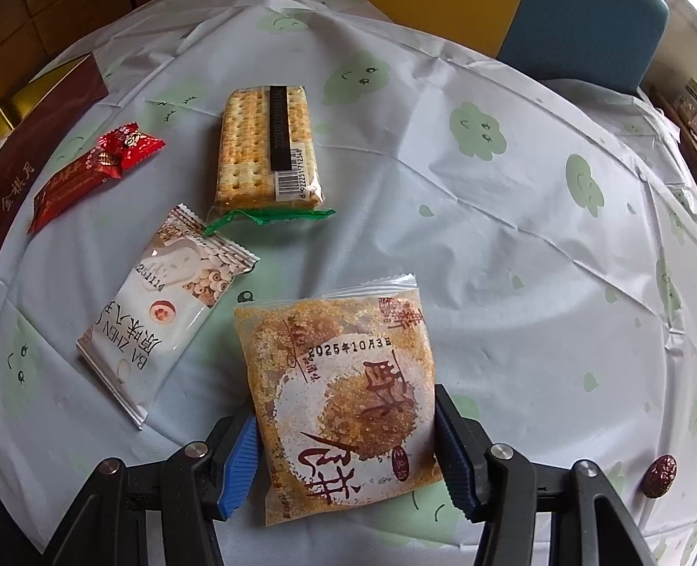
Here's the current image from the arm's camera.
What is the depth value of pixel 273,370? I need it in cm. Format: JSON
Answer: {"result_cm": 9.6}
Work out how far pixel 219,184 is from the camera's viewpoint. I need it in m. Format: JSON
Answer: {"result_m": 0.127}
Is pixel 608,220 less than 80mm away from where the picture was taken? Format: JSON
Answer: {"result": false}
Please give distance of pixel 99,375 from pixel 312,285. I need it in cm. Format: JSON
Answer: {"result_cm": 10.4}
